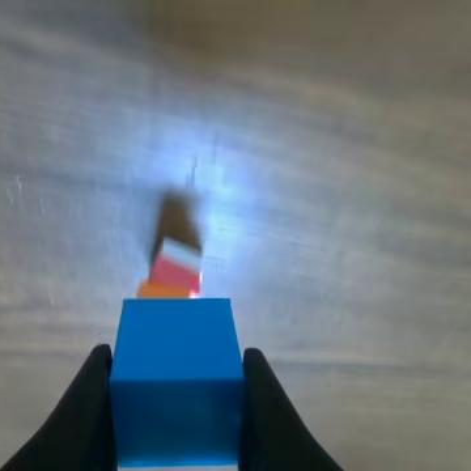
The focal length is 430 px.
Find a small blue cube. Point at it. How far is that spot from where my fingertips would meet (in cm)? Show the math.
Where the fingertips would meet: pixel (183, 371), depth: about 9.9 cm
Small blue cube: pixel (177, 365), depth: about 8.2 cm
Forward = object depth - fingertip depth = 8.2 - 9.9 = -1.7 cm
Right of the fingertips: about -0.1 cm
Down from the fingertips: about -0.6 cm
Straight-line distance = sqrt(forward^2 + right^2 + down^2) = sqrt((-1.7)^2 + (-0.1)^2 + (-0.6)^2) = 1.8 cm
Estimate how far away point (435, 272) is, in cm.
26.4
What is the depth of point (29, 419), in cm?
32.2
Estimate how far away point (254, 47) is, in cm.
22.3
